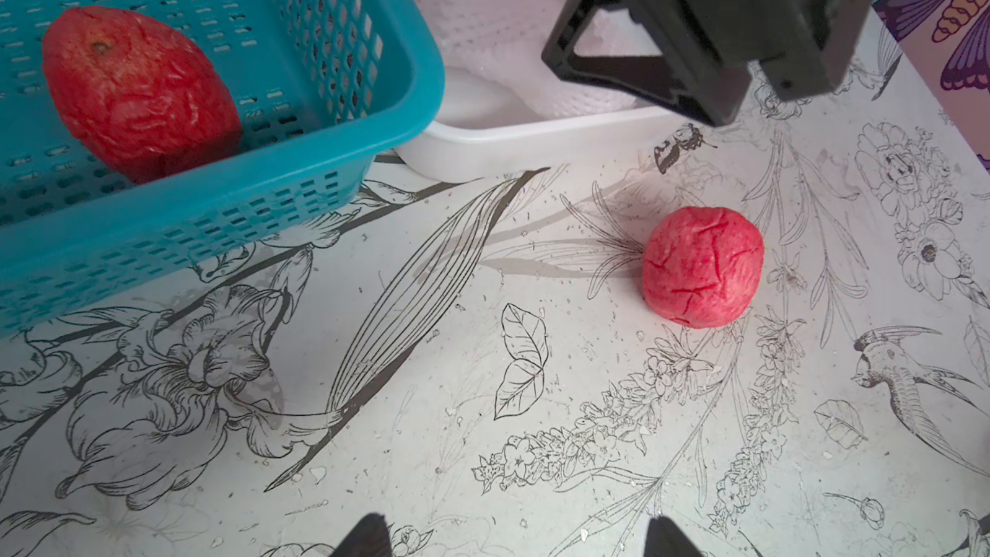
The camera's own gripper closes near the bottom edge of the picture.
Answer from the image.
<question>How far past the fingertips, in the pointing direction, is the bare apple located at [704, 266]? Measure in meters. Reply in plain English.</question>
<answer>The axial distance from the jaws to the bare apple located at [704, 266] is 0.155 meters.</answer>
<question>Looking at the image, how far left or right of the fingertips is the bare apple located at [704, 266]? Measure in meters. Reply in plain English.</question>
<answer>In the left-right direction, the bare apple located at [704, 266] is displaced from the claw by 0.103 meters to the right.</answer>
